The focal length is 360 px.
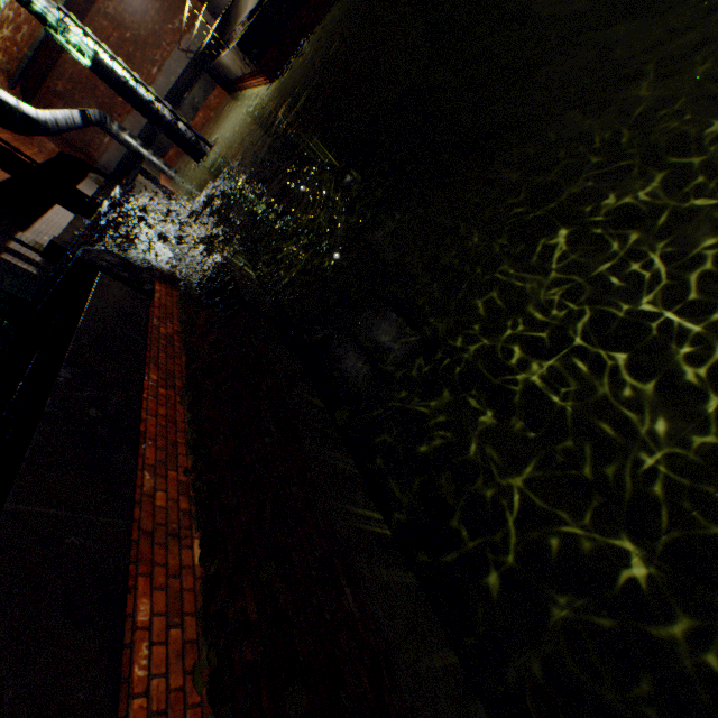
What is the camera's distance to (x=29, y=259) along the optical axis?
7910 millimetres

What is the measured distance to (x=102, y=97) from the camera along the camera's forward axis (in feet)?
58.3

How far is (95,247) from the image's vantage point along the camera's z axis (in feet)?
26.3

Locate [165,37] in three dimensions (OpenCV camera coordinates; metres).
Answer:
(-9.47, -15.72, 17.56)

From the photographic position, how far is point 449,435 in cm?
600

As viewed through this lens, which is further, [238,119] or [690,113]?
[238,119]

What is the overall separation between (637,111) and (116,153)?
22.8 meters

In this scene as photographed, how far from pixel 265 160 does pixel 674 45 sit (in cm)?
1818

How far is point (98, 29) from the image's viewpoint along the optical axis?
54.3 feet

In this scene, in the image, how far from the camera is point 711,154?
18.3 ft

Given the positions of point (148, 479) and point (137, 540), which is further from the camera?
point (148, 479)

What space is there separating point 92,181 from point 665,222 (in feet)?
65.6

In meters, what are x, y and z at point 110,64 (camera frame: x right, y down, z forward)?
(-7.22, -8.56, 10.43)

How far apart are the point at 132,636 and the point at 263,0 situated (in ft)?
46.1

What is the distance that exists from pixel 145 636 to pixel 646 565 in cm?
479

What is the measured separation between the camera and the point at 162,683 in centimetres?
192

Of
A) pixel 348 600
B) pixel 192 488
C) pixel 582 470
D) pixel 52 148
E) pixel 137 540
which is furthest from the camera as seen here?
pixel 52 148

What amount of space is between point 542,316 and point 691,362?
2.14m

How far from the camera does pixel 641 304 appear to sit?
5.41 meters

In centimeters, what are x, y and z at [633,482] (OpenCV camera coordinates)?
(336, 152, 440)

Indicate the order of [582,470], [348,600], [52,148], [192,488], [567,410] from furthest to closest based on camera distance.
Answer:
[52,148]
[567,410]
[582,470]
[348,600]
[192,488]

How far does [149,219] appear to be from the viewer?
838 cm

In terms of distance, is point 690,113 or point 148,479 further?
point 690,113
